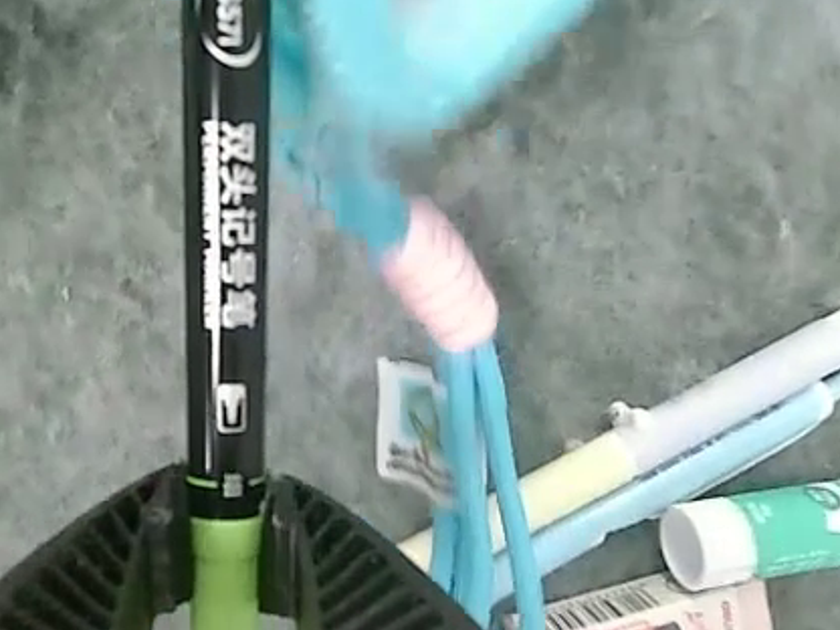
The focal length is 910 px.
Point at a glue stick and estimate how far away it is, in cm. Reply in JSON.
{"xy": [721, 542], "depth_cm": 20.9}
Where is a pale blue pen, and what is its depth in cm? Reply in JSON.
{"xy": [748, 445], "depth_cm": 21.6}
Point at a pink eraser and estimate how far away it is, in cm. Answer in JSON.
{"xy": [637, 628], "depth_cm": 21.4}
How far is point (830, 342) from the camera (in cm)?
21.2
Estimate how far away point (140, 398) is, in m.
0.209
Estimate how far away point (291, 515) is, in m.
0.125
